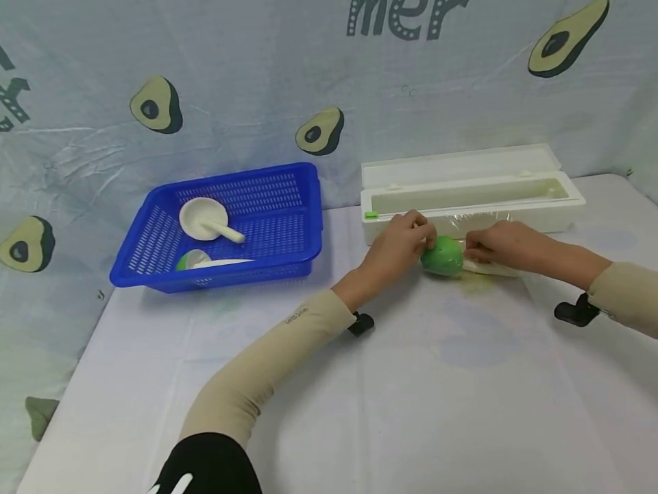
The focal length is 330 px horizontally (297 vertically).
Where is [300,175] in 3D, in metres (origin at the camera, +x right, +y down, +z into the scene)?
(-0.056, -0.155, 0.645)

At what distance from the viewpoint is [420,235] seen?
45.9 cm

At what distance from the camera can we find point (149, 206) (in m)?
0.625

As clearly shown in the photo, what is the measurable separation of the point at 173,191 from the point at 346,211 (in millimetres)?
351

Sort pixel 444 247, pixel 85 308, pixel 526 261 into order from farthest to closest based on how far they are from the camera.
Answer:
pixel 85 308 → pixel 444 247 → pixel 526 261

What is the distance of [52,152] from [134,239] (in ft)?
0.620

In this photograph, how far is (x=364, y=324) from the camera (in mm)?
474

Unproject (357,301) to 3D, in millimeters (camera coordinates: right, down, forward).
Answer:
(37, 81, 437)

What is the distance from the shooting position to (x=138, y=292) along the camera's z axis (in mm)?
612

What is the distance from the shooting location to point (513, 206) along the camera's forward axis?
513mm

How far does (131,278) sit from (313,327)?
342mm

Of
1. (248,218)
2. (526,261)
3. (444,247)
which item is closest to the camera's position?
(526,261)

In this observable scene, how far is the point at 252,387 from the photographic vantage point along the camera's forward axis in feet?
1.152

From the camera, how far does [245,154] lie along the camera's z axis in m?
0.618

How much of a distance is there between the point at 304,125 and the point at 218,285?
0.352 meters

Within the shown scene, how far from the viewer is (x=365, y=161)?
633 mm

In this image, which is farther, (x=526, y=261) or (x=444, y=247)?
(x=444, y=247)

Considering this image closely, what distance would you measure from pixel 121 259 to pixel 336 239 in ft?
1.224

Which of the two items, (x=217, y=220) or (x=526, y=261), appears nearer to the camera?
(x=526, y=261)

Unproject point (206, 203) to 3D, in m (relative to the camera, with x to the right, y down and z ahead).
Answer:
(-0.245, -0.096, 0.653)

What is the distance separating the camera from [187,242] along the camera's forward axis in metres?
0.667

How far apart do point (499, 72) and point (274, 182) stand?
426mm
